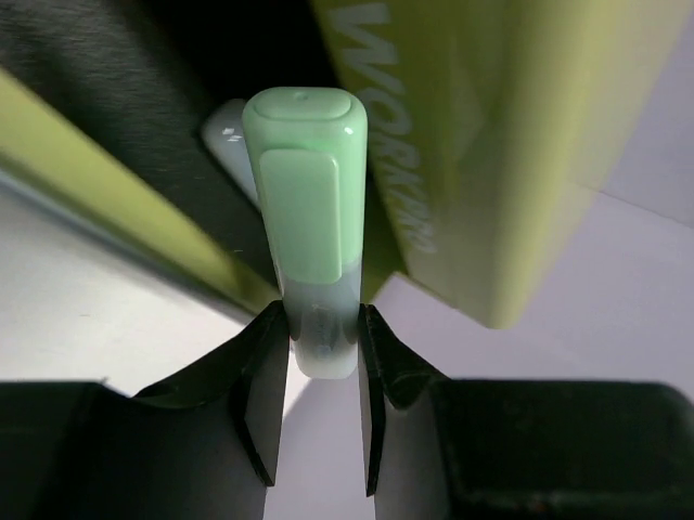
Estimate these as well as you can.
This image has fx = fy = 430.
(1) What is the depth value of the point at (304,299)? Give it in inches. Answer in a sentence.
Solution: As far as I can tell, the point at (304,299) is 5.0 in from the camera.
(2) Between the point at (648,241) and the point at (447,343), how far is it? Give it in inches. Answer in a sentence.
Solution: The distance of the point at (447,343) from the point at (648,241) is about 12.4 in.
(3) 5.6 in — is the point at (151,347) closer than that to the camera? Return a boolean.
Solution: False
